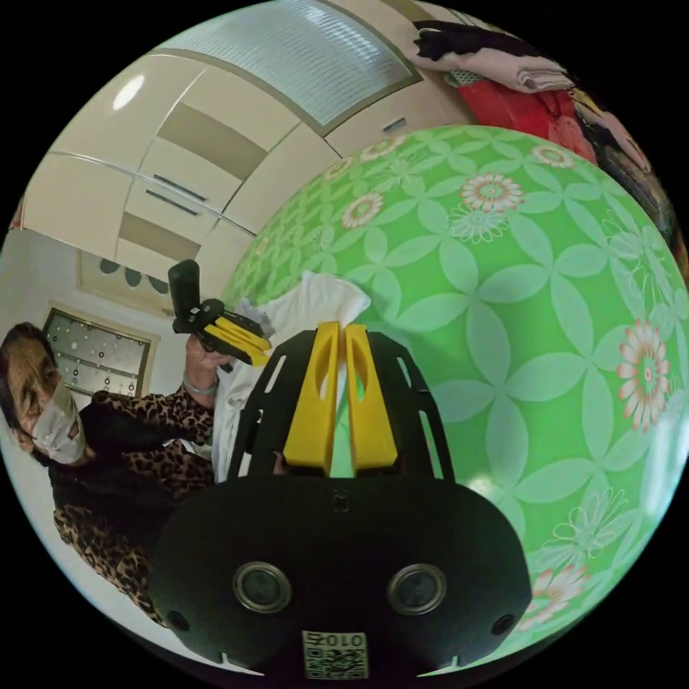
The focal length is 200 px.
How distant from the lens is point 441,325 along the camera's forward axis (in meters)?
0.171

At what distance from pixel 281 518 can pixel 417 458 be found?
1.80 inches

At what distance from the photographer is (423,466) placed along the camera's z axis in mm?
57

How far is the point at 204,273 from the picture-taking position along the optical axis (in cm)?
91.7

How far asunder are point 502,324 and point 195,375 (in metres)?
0.556

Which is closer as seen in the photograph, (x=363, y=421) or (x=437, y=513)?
(x=437, y=513)

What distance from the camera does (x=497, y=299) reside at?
142 mm

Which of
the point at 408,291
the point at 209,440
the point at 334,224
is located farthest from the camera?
the point at 209,440

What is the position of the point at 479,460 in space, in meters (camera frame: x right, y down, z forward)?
(0.109, 0.087, 0.125)

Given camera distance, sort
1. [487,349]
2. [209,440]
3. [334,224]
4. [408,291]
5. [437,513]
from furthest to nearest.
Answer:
[209,440], [334,224], [408,291], [487,349], [437,513]

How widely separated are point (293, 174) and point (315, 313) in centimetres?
73.5

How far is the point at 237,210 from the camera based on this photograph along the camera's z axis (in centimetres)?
66.5

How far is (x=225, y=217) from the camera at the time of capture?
0.672m

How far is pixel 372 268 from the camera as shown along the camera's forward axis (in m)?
0.237

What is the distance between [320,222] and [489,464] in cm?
44.8

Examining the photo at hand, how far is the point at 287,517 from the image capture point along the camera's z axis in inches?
1.59

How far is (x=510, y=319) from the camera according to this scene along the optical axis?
0.434 feet

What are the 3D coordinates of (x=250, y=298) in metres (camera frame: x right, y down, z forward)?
(-0.238, -0.135, 0.469)

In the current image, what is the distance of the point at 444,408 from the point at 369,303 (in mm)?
138

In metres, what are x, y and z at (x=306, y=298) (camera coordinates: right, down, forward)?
(-0.056, -0.079, 0.290)

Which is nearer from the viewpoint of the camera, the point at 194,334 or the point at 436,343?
the point at 436,343

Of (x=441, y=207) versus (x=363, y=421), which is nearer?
(x=363, y=421)

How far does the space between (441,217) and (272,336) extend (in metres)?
0.306
